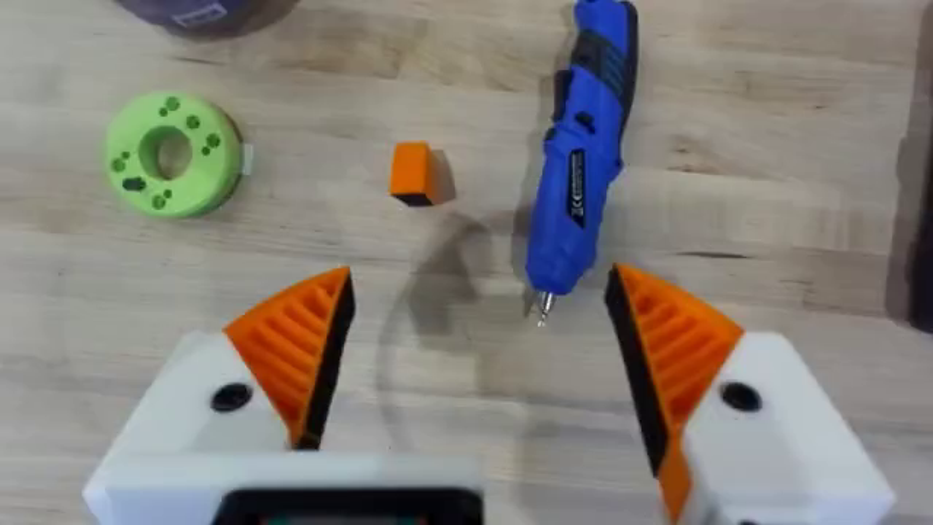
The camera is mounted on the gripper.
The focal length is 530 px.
Query: I'm curious how wide the green disc at x=161, y=115 is. [centimetres] Format: JSON
Result: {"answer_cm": 9.0}
